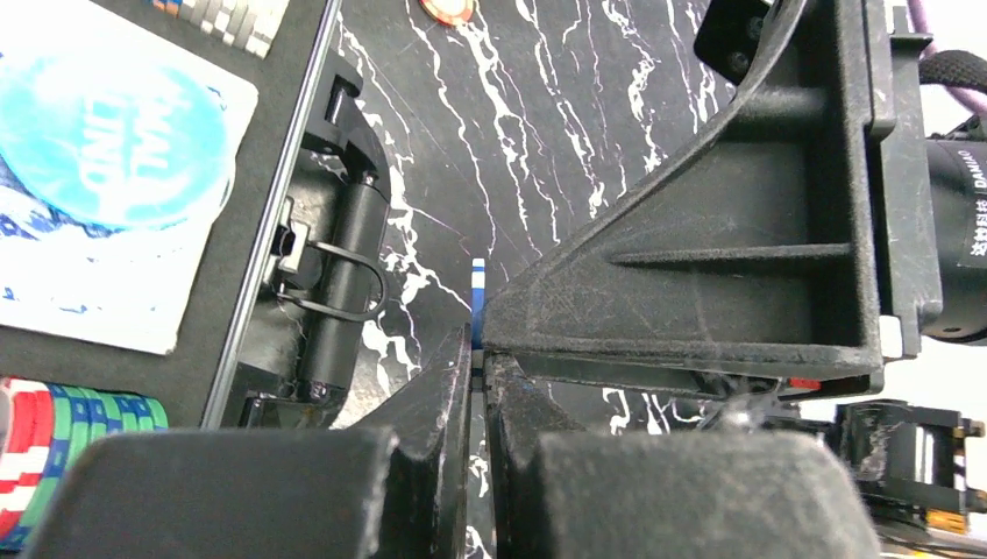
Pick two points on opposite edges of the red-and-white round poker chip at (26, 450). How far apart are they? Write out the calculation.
Physical size ≈ 3.0 cm
Opposite edges: (26, 381), (26, 508)
Size in pixels = 508 - 381 = 127 px
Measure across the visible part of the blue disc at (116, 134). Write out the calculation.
Physical size ≈ 4.5 cm
Opposite edges: (116, 52), (116, 227)
Size in pixels = 227 - 52 = 175 px
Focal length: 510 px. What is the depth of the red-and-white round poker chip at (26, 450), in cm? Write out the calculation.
Depth = focal length * physical size / size in pixels = 510 * 3.0 / 127 = 12.0 cm
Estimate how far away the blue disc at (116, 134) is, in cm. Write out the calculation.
Depth = focal length * physical size / size in pixels = 510 * 4.5 / 175 = 13.1 cm
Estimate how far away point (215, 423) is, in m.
0.15
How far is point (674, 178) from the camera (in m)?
0.12
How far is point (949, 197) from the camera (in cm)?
12.4
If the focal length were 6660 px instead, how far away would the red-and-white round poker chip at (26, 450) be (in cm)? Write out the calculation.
Depth = focal length * physical size / size in pixels = 6660 * 3.0 / 127 = 157.3 cm
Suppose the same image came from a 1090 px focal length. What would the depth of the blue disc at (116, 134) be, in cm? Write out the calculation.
Depth = focal length * physical size / size in pixels = 1090 * 4.5 / 175 = 28.0 cm
